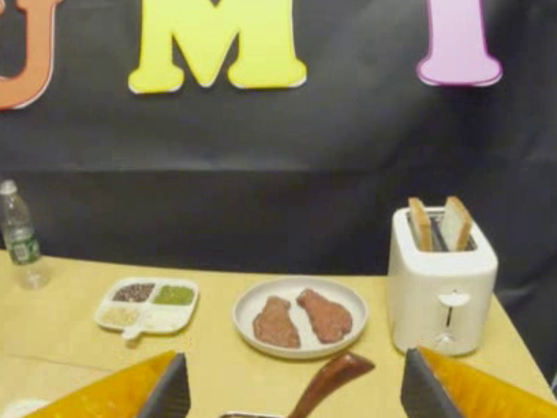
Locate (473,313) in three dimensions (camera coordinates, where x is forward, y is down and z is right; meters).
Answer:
(0.503, 0.153, 0.245)

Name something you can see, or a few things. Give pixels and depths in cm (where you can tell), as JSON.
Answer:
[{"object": "divided tray", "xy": [148, 303], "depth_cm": 69.7}, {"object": "wooden spoon", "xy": [288, 411]}, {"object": "white toaster", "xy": [441, 288], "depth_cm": 49.6}, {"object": "plate", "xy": [299, 318], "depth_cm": 64.9}, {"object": "small bottle", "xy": [21, 234], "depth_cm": 69.6}]

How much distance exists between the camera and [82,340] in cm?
60.2

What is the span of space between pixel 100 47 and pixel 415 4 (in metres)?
0.65

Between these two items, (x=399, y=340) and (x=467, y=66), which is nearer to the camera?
(x=399, y=340)

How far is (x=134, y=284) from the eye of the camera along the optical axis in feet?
2.50

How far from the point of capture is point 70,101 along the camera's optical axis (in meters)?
0.84

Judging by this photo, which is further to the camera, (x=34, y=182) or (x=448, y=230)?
(x=34, y=182)

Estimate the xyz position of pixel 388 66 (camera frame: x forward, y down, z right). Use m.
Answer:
(0.776, -0.307, 0.209)

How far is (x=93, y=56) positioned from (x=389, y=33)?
60.5 cm

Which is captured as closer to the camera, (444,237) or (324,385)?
(324,385)

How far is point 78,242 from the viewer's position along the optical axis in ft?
3.04

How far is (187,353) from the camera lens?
22.99 inches

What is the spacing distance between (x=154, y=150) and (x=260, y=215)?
0.26 meters

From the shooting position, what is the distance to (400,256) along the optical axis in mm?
548

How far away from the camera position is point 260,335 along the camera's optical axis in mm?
604

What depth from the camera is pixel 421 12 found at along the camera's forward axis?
0.74m

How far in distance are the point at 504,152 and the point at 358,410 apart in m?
0.64
